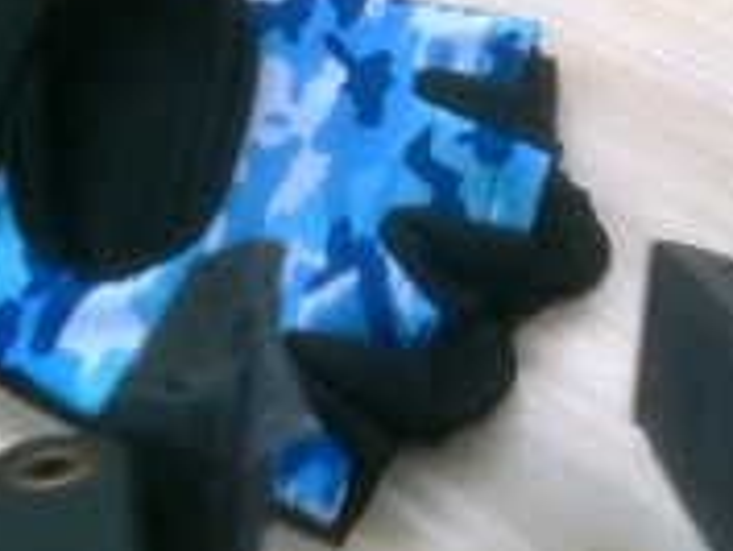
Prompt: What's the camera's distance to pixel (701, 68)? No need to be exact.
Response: Depth: 17 centimeters.

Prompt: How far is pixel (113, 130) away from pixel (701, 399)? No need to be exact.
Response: Best guess: 10 centimeters.

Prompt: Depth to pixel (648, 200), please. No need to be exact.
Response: Its depth is about 16 centimeters.

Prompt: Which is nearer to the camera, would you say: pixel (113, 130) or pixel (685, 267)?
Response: Pretty sure it's pixel (685, 267).

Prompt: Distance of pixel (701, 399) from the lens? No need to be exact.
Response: 9 centimeters from the camera.

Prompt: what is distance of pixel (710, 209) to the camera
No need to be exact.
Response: It's roughly 15 centimeters from the lens.

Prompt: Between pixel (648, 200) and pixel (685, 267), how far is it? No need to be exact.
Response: Straight line: 7 centimeters.

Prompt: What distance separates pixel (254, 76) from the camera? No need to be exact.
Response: Its depth is about 15 centimeters.

